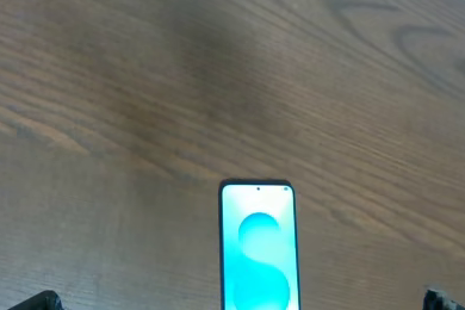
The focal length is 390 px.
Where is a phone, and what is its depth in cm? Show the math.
Position in the image: (258, 200)
Opposite edges: (221, 270), (297, 266)
Size in the image = √((297 - 221)² + (270 - 266)²) = 76 px
True size ≈ 7.4 cm
Depth = focal length × true size / size in the image = 390 × 7.4 / 76 = 38.0 cm
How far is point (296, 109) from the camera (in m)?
0.409
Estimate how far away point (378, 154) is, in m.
0.434
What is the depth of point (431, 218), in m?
0.443
